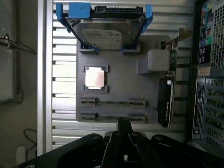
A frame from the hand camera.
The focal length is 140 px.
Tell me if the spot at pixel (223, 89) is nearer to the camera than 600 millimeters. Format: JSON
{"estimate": true}
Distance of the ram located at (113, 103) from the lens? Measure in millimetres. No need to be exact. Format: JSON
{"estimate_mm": 323}
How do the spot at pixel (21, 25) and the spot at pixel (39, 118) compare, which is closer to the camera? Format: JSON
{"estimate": "spot at pixel (39, 118)"}
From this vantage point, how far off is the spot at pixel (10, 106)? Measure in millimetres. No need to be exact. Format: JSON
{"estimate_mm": 1227}
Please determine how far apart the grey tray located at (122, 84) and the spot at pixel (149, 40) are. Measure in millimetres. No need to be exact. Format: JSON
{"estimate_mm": 118}
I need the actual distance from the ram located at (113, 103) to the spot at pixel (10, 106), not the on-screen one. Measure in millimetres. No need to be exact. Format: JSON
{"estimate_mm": 1296}
